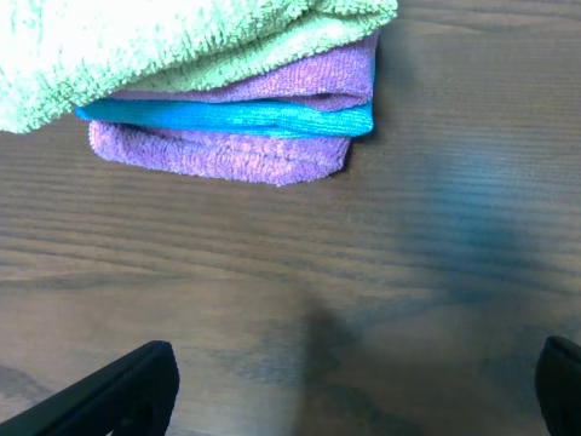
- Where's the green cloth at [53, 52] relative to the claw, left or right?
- left
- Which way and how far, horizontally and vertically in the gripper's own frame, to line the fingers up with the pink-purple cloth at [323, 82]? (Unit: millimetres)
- You'd move 10 mm to the left and 50 mm up.
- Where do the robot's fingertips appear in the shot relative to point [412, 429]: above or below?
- In the shot, the robot's fingertips are above point [412, 429].
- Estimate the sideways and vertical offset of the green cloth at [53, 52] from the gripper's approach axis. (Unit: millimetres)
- The alignment correction needed for the green cloth at [53, 52] in the tool frame is 104 mm to the left and 64 mm up.
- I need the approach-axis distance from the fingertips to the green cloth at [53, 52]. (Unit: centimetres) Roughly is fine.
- Around 8 cm forward.
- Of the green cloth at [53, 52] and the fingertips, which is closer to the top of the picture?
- The green cloth at [53, 52] is closer to the top edge than the fingertips.
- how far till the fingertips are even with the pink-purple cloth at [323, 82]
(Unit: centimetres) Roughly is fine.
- I'd say 11 cm.
